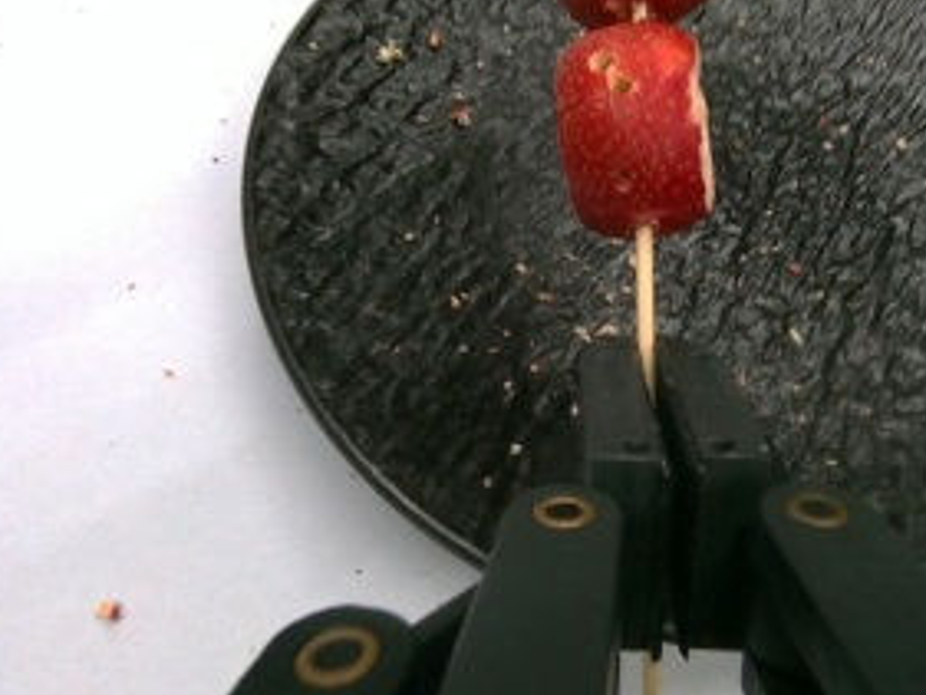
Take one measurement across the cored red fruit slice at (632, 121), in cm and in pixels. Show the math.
Real size ≈ 2.3 cm
Edges: (622, 24), (643, 224)
Size in the image = √((643 − 622)² + (224 − 24)²) = 201 px
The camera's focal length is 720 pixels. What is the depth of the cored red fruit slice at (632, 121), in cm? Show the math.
Distance from the camera = focal length × real size / size in the image = 720 × 2.3 / 201 = 8.2 cm
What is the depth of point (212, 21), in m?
0.192
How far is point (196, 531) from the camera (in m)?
0.138
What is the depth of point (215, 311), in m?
0.158
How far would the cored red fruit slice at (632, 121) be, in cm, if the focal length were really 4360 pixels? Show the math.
Distance from the camera = focal length × real size / size in the image = 4360 × 2.3 / 201 = 49.9 cm
